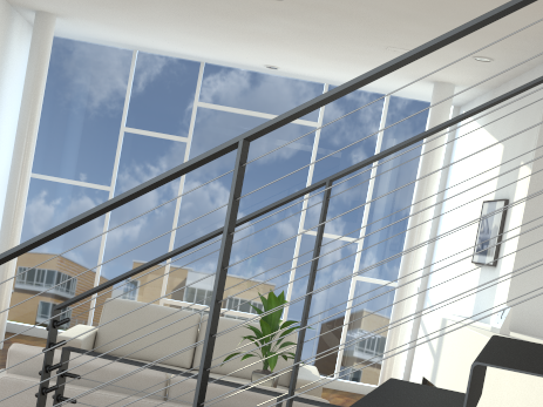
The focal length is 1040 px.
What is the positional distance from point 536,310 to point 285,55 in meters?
2.63

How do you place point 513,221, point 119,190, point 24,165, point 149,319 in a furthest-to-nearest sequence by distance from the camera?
point 119,190
point 24,165
point 149,319
point 513,221

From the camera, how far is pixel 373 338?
27.7 ft

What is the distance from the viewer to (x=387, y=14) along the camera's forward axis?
565cm

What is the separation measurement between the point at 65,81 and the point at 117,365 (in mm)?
4832

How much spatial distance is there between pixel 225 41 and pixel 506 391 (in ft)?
11.8

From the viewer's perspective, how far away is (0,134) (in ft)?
24.9

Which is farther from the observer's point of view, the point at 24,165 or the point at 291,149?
the point at 291,149

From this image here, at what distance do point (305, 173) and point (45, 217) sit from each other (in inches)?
84.1

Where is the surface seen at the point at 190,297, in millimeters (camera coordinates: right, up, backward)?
(-657, -762, -8393)

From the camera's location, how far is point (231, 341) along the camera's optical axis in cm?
658

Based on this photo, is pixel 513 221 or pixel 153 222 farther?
pixel 153 222

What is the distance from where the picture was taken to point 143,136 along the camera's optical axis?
840 centimetres

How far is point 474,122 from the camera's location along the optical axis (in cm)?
779

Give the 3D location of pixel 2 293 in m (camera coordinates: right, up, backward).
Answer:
(-1.91, -0.64, -7.29)

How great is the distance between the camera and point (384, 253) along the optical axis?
27.7 ft

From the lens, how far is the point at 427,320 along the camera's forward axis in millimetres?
6538

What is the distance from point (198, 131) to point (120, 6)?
1.91 meters

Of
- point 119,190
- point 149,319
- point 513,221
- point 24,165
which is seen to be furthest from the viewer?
point 119,190

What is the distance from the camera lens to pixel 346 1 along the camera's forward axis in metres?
5.51

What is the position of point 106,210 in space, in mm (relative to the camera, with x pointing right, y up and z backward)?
(-331, -14, -2074)

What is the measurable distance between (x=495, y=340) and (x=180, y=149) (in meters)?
6.08

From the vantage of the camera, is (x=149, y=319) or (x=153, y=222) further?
(x=153, y=222)
